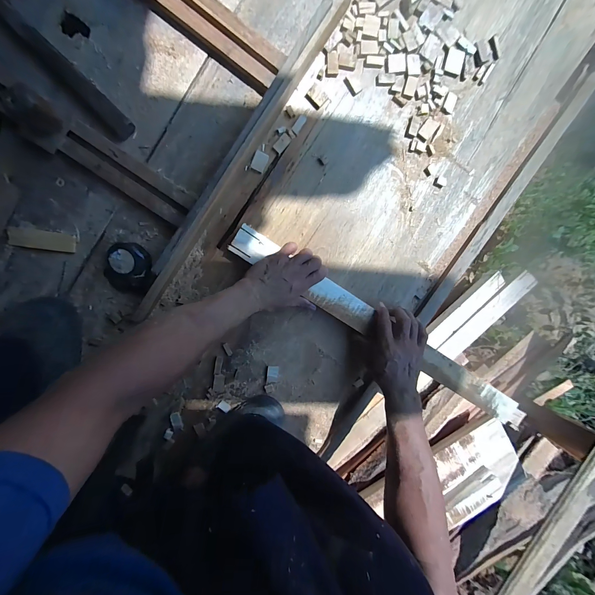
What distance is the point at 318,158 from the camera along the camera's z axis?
1.627 ft

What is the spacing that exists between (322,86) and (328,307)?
38.7cm

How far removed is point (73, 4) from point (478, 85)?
69.0 cm

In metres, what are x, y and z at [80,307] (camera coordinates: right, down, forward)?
(-0.385, 0.017, 0.490)

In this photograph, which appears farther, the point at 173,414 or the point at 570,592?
the point at 570,592

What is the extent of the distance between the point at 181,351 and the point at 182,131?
37.9 cm

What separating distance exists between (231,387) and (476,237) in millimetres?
569

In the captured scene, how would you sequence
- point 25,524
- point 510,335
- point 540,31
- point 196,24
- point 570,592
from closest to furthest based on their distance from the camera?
point 25,524 → point 196,24 → point 540,31 → point 510,335 → point 570,592

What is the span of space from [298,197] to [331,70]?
219mm

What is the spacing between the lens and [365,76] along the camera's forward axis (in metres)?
0.486

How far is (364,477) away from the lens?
77.6cm

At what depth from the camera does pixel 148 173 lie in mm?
461

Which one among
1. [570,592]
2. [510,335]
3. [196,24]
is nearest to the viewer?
[196,24]

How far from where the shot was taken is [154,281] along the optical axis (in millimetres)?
445

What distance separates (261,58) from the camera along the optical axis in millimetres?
448

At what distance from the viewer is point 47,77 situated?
425mm

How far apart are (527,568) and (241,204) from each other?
107.8 cm

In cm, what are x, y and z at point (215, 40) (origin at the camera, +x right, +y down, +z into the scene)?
(-13.0, -40.8, 43.9)

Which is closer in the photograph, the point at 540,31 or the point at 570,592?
the point at 540,31

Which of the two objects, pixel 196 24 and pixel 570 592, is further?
pixel 570 592

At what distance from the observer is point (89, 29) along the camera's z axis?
0.434 metres

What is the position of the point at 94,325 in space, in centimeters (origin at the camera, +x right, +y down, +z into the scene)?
(-36.4, 5.1, 49.7)

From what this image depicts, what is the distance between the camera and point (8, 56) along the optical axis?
1.359 feet
